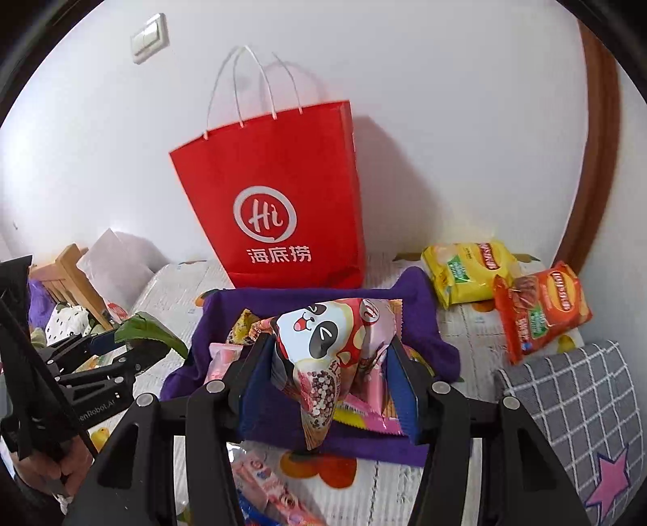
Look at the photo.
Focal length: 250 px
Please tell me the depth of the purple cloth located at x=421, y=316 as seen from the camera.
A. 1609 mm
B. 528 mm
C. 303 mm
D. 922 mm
C. 303 mm
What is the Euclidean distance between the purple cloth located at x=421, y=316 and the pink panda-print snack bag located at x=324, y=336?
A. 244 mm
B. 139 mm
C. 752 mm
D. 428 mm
A. 244 mm
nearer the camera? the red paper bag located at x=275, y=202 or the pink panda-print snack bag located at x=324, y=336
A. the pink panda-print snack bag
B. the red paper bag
A. the pink panda-print snack bag
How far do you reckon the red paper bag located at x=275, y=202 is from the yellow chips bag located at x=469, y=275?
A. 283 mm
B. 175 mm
A. 283 mm
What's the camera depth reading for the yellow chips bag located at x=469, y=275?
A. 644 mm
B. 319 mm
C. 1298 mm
B. 319 mm
